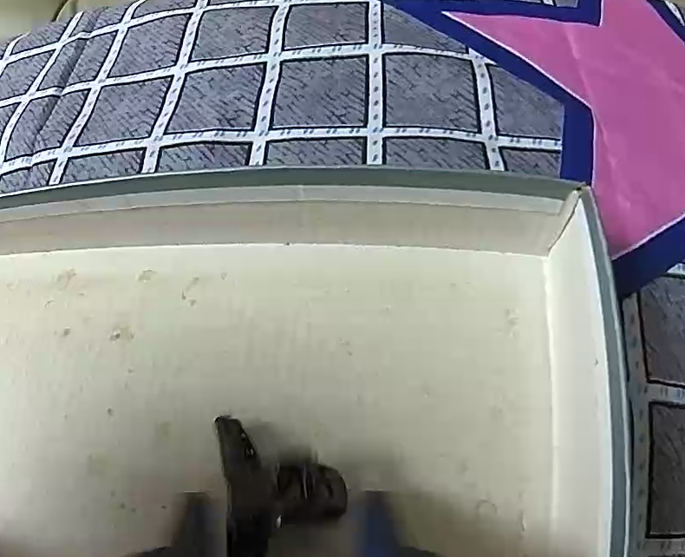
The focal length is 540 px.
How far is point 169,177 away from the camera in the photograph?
139 mm

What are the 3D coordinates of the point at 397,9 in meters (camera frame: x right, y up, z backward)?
(0.026, 0.118, -0.211)

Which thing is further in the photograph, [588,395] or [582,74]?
[582,74]

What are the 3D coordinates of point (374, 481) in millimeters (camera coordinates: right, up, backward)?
(9, -50, -128)

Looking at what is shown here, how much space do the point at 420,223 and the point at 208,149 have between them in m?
0.08

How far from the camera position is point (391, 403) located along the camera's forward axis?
136 millimetres

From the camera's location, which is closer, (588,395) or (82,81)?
(588,395)

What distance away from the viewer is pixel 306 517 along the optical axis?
0.12m

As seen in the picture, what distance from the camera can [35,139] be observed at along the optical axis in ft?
0.65

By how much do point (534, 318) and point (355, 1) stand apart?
160mm

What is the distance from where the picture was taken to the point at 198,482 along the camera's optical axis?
129mm

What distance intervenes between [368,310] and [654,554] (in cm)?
10.7

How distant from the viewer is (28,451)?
0.14m

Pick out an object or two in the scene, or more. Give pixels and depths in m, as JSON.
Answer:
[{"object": "tray", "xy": [208, 322], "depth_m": 0.150}, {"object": "black hair clip", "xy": [260, 487], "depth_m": 0.120}]

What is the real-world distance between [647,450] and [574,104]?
0.12 metres

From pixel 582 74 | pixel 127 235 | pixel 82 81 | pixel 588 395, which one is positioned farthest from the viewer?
pixel 82 81

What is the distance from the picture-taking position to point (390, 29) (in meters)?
0.20

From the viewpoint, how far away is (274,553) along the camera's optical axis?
12.0cm
